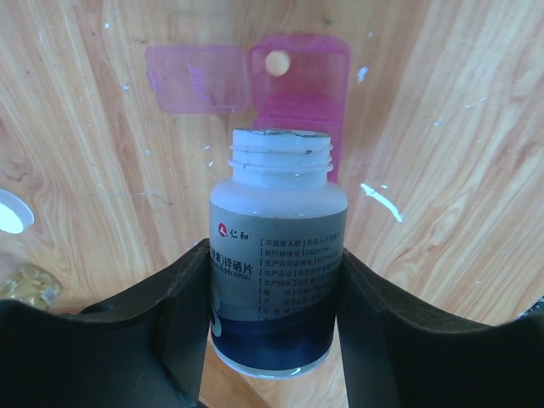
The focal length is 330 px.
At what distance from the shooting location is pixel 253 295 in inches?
4.26

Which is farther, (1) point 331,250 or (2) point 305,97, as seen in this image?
(2) point 305,97

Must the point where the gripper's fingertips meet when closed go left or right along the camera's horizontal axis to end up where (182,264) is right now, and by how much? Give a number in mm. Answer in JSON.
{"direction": "left", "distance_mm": 30}

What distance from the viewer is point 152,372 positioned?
0.071 metres

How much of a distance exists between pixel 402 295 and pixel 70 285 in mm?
359

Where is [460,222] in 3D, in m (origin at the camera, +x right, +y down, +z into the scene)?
(0.100, 0.008, 0.179)

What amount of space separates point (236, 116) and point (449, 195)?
11.7 cm

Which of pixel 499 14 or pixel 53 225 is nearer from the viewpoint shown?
pixel 499 14

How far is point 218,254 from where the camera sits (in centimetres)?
11.3

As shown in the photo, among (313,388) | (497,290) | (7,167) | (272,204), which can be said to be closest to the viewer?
(272,204)

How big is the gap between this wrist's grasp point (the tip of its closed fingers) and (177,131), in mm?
89

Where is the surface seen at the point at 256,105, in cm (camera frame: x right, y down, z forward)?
(-0.9, -4.3, 14.3)

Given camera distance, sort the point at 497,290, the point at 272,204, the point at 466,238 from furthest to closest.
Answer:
the point at 497,290, the point at 466,238, the point at 272,204

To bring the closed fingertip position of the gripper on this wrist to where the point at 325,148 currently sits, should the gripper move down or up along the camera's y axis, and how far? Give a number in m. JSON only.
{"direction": "up", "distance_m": 0.038}

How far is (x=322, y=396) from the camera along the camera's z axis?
1.249 feet

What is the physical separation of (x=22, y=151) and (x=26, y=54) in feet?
0.257

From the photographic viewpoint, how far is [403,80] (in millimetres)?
139

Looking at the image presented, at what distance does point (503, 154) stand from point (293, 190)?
4.28 inches

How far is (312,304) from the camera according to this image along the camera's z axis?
0.368 ft

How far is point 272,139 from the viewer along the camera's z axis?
103 mm

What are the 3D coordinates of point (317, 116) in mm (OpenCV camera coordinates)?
(17, -37, 138)

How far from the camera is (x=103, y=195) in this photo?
0.768 ft

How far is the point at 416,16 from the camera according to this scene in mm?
123

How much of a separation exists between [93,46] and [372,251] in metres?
0.191

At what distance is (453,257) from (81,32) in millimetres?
233

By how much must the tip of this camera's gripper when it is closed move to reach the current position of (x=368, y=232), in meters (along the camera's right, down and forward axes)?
(0.056, -0.003, 0.050)

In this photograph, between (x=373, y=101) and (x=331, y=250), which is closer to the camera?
(x=331, y=250)
